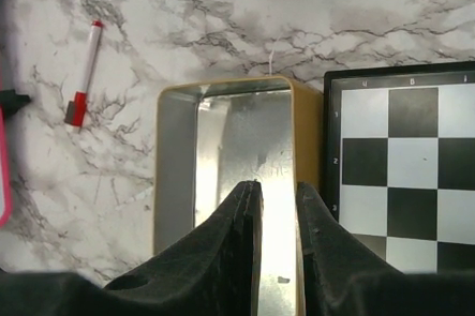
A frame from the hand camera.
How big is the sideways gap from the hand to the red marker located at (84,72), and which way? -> left by 201 mm
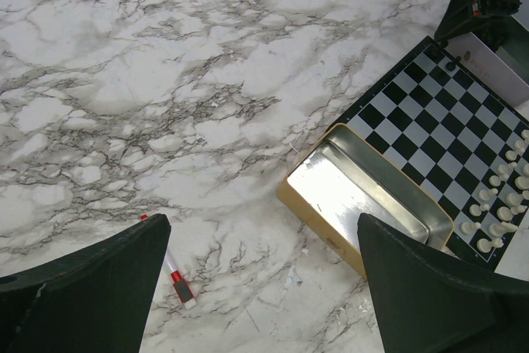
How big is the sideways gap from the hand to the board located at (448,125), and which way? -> right by 267 mm
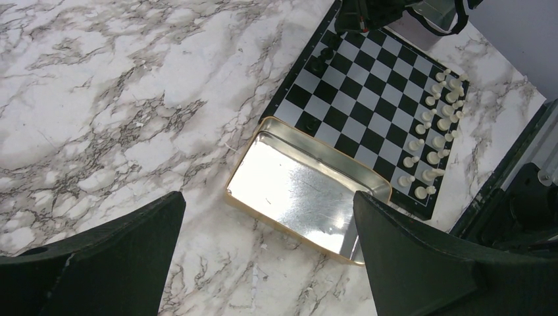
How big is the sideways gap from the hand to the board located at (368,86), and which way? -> right by 148 mm
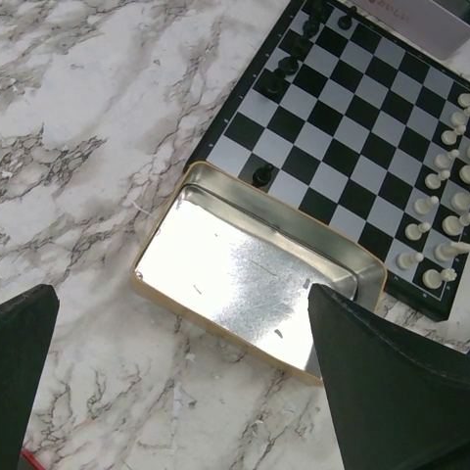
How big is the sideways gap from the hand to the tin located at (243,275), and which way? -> right by 46 mm
